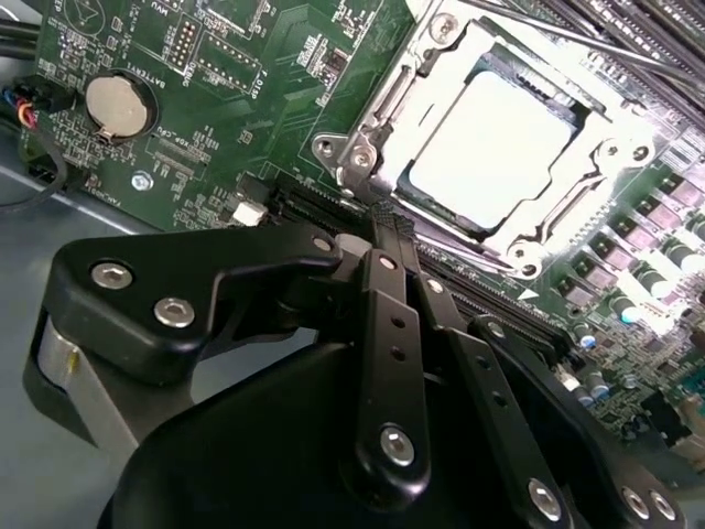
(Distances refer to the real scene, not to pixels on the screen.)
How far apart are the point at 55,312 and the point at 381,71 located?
114 mm

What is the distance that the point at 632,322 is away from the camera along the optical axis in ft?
0.613

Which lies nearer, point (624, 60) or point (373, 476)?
point (373, 476)

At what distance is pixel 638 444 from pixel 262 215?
21.5 centimetres

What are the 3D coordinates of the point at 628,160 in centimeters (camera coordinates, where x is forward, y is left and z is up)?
(15.0, -9.6, 3.5)

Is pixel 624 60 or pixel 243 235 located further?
pixel 624 60

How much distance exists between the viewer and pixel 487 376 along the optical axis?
0.088 m

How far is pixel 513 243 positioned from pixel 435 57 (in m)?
0.072

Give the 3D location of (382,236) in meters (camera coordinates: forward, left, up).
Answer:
(0.136, -0.010, 0.008)

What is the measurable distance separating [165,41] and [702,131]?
0.588ft

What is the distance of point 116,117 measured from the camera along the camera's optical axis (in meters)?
0.144

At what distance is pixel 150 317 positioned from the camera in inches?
2.69

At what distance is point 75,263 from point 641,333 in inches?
8.34

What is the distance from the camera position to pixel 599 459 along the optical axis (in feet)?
0.273

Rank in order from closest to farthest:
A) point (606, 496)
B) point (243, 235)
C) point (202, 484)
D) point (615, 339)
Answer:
point (202, 484) → point (606, 496) → point (243, 235) → point (615, 339)

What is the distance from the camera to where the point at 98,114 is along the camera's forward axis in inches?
5.67

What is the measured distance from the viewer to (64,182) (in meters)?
0.146

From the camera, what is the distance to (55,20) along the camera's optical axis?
0.136 meters

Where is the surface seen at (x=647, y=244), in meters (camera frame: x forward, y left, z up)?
(0.160, -0.110, 0.007)

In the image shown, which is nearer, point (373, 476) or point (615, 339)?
point (373, 476)

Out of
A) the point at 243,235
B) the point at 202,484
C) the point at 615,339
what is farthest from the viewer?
the point at 615,339

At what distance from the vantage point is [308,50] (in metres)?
0.138

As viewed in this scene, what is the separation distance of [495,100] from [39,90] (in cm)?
14.3
